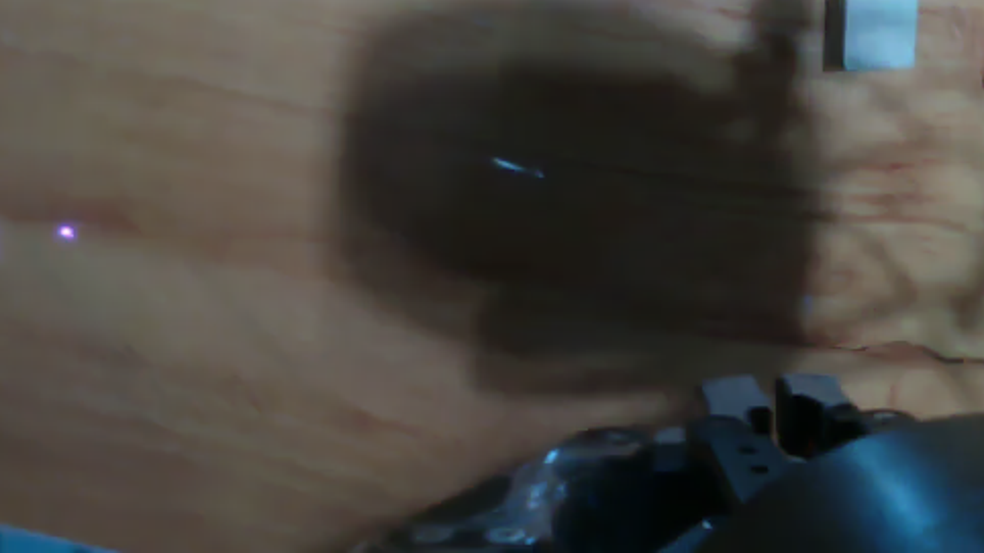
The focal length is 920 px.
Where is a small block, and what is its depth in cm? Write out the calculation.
Pixel: (870, 21)
Endpoints: (825, 28), (915, 28)
Size in the image = 915 - 825 = 90 px
Real size ≈ 3.6 cm
Distance = focal length · real size / size in the image = 920 · 3.6 / 90 = 36.8 cm
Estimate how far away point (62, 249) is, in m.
0.414
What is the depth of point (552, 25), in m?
0.396
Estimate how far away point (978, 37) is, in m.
0.409
